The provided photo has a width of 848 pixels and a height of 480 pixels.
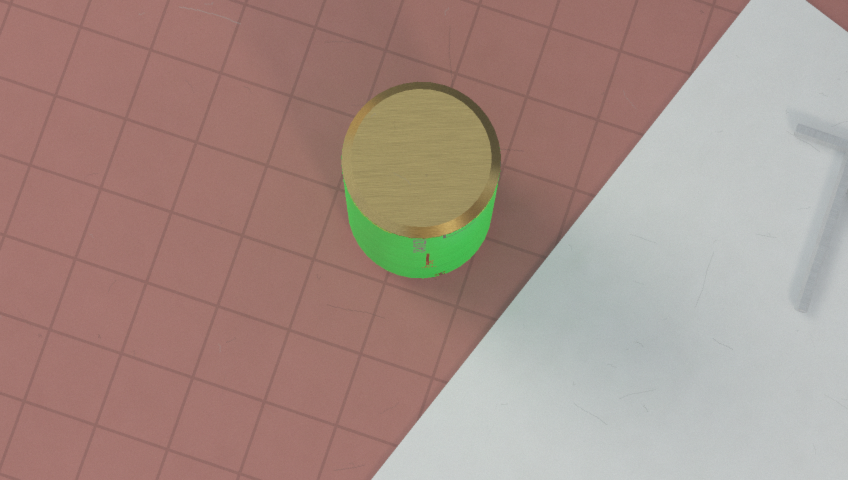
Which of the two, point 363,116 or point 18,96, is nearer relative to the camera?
point 363,116

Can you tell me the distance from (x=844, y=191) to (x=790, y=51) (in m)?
0.07

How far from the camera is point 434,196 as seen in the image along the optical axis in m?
1.06

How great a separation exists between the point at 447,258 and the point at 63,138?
193 millimetres

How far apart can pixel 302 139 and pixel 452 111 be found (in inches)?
5.50

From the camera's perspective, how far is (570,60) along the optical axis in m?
1.20

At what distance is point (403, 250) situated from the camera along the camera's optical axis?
110.2 centimetres

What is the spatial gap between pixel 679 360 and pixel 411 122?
19.1 centimetres

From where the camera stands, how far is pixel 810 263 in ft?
3.87

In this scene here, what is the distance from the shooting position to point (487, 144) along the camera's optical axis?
3.501 feet

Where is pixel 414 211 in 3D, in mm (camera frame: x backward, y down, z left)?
(-1063, -12, 4)

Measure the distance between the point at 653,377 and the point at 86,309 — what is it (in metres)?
0.26

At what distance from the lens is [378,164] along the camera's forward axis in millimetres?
1066

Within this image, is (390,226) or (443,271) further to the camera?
(443,271)

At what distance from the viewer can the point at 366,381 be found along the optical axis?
3.851 feet

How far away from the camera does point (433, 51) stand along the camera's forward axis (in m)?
1.20

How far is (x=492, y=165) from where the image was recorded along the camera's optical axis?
1066mm

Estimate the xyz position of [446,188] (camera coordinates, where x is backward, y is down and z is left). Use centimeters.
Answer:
(-106.4, -2.1, -0.9)

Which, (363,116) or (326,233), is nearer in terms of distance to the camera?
(363,116)

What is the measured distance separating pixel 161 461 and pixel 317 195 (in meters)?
0.14

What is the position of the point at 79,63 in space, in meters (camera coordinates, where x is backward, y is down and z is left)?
(-1.196, -0.082, 0.159)
